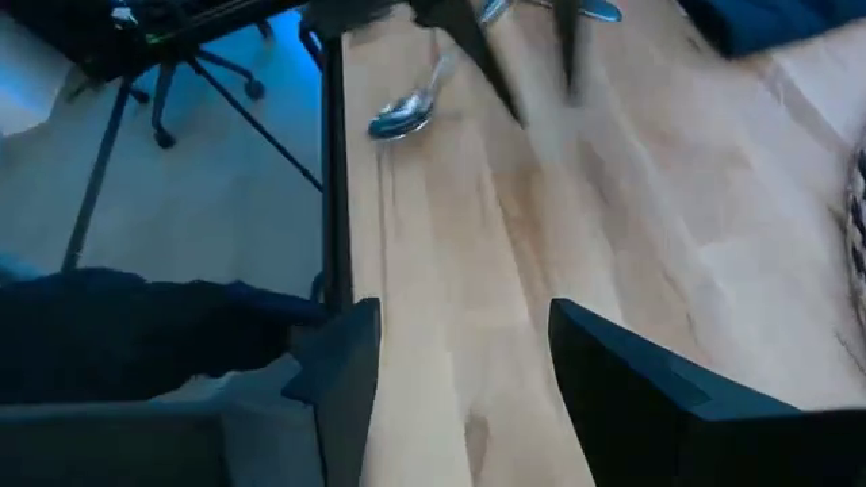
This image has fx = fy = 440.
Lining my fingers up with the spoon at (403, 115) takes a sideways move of 3.1 cm to the left.
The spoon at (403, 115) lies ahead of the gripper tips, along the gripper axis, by 22.9 cm.
